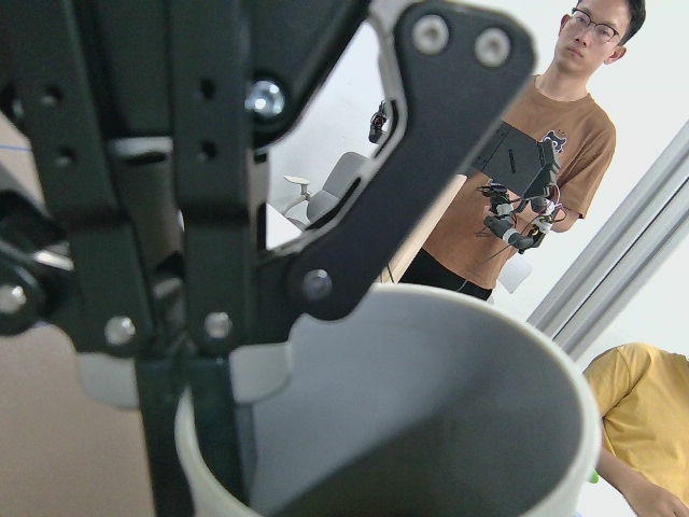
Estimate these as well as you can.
Looking through the camera, the point at [224, 203] is about 8.3 centimeters away.
The range from the camera to the point at [452, 249] is 155.9 centimeters.
Between the point at [338, 473] and the point at [542, 157], the one that lies farther from the camera is the point at [542, 157].
The distance between the camera and the point at [430, 326] comes out to 12.5 centimeters.
The estimated depth of the point at [174, 135] from the camera is 7.9 centimeters.
